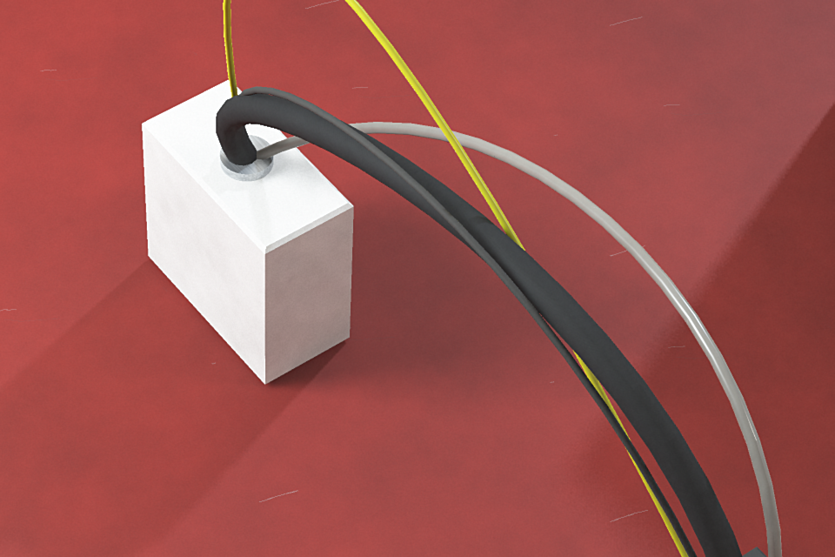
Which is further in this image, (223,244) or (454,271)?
(454,271)

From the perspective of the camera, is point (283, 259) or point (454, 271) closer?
point (283, 259)

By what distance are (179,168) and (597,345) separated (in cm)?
32.9

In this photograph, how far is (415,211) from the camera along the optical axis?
1.503 m

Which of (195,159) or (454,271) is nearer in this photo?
(195,159)

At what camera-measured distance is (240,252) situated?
137.5 centimetres

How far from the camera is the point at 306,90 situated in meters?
1.555

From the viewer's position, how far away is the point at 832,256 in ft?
4.902

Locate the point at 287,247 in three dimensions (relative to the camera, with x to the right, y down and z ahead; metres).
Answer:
(-0.060, -0.014, 1.361)

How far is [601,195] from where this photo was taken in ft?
4.971

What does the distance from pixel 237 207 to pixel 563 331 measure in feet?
0.917

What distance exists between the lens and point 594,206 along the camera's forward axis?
47.50 inches

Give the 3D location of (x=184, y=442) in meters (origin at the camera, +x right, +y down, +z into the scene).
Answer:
(-0.110, 0.077, 1.403)

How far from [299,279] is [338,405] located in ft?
0.237

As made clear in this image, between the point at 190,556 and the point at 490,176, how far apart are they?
0.279 meters

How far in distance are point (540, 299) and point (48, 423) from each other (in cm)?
35.7

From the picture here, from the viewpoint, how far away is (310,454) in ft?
4.597

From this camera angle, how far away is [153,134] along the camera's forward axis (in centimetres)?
139.7

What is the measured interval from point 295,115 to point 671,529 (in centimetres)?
23.5

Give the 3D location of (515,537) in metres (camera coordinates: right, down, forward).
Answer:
(0.045, 0.120, 1.375)

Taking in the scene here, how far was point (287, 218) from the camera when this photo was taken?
136.4 cm
